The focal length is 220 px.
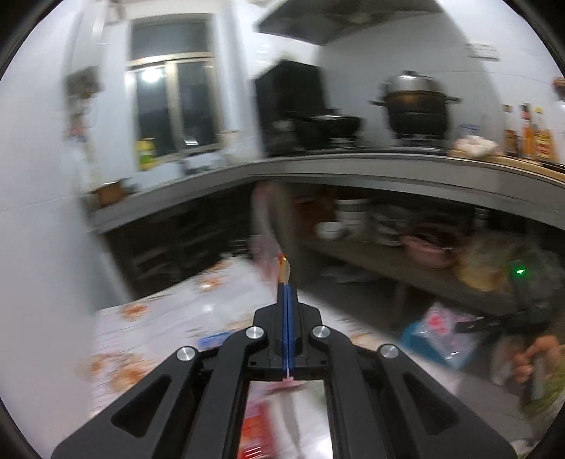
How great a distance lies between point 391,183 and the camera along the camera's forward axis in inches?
23.26

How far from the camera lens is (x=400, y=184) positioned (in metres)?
0.566

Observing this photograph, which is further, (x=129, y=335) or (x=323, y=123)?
(x=323, y=123)

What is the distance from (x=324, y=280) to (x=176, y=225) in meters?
1.018

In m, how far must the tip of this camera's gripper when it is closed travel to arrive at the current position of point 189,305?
0.514

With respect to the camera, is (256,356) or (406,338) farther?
(406,338)

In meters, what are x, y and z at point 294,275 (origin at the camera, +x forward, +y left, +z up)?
(1.254, -0.069, -0.217)

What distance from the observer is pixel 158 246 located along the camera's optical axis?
1.357 m

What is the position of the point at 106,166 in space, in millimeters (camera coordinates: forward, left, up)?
(1060, 1199, 493)

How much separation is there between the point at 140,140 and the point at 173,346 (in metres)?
1.487

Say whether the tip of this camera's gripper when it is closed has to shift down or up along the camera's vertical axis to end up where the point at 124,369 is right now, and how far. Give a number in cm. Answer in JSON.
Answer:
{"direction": "down", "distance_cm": 25.6}

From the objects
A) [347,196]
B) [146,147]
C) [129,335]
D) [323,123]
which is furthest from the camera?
[146,147]

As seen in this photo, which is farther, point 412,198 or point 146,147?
point 146,147

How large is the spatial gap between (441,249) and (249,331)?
75.2cm

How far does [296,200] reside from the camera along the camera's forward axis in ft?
3.710

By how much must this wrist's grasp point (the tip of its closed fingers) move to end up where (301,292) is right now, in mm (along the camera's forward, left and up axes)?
(1147, -114, -291)

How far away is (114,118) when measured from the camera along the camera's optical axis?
1017 millimetres

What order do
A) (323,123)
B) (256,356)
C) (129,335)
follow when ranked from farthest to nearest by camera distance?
(323,123)
(129,335)
(256,356)

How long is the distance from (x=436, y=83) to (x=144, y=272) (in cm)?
192.9

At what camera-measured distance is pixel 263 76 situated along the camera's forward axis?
113.1 centimetres

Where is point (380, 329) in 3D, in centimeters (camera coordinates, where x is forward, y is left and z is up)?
(88.4, -45.9, -42.9)

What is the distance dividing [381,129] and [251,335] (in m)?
1.253

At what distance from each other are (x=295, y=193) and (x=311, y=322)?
42.26 inches

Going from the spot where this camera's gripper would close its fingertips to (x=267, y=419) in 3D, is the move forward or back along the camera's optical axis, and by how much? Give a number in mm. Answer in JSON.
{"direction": "forward", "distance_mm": 81}

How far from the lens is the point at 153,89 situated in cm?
119.9

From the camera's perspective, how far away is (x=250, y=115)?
1415mm

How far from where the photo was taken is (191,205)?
117.4 cm
